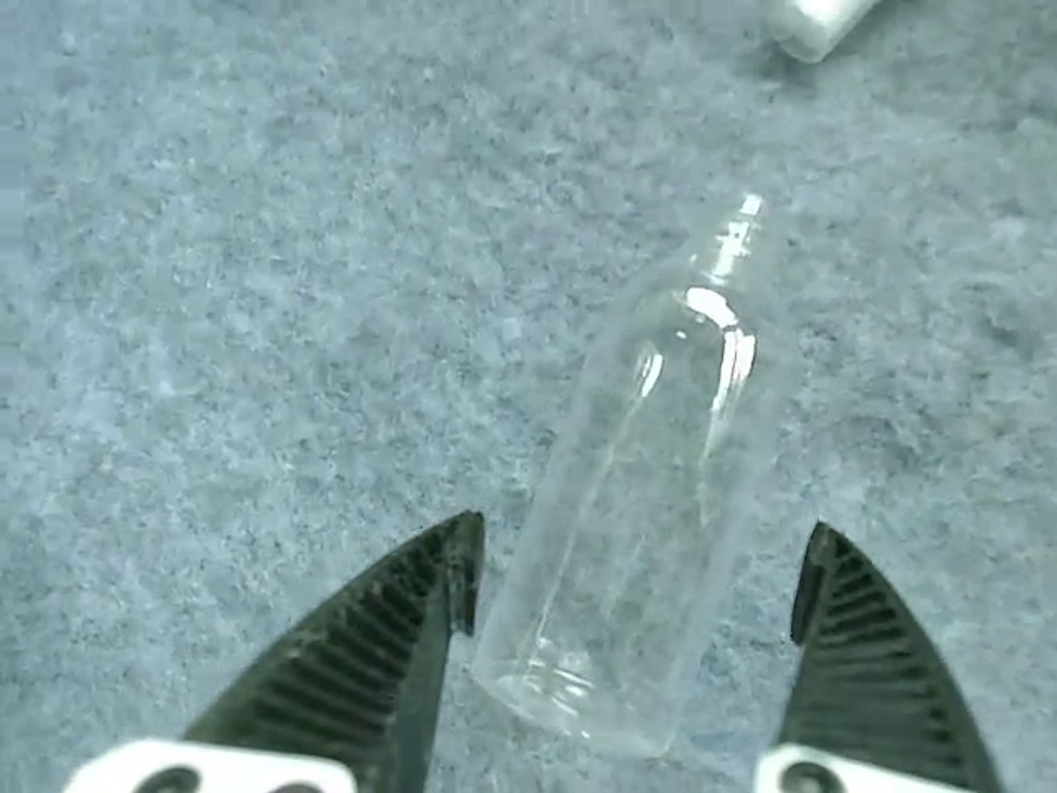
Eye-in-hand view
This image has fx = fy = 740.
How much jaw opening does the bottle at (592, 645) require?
Looks like 45mm.
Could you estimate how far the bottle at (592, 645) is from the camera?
Around 169mm.
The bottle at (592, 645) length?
I'd say 134mm.
